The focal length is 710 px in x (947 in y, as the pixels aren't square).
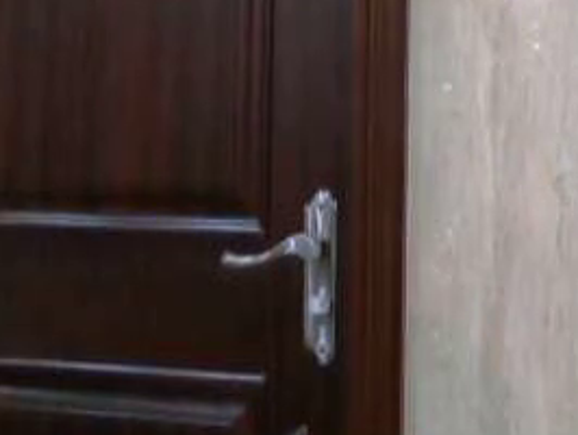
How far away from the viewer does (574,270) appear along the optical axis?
0.650 meters

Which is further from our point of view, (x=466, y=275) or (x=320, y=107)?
(x=320, y=107)

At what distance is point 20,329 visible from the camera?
975mm

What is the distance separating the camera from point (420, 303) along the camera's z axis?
70.4 cm

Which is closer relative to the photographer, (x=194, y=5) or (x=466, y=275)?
(x=466, y=275)

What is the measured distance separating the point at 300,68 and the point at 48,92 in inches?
13.04

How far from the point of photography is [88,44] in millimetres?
950

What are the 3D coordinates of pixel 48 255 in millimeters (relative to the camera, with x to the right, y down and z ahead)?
(-290, 35, 962)

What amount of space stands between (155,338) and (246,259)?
16.1cm

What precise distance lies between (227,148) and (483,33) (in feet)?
1.117

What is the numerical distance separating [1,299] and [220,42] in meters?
0.376

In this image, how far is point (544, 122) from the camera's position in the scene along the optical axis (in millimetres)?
660

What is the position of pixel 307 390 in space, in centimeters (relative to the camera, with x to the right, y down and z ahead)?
(2.6, 15.2, 84.6)

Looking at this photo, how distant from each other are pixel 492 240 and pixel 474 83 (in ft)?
0.391

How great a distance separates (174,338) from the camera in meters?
0.903

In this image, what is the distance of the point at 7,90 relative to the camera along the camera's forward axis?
0.988 metres

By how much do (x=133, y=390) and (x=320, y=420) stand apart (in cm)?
23.9

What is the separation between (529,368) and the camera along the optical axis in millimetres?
666

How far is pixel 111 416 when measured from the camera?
0.932 m

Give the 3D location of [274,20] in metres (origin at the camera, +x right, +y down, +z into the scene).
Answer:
(-0.012, -0.177, 0.863)
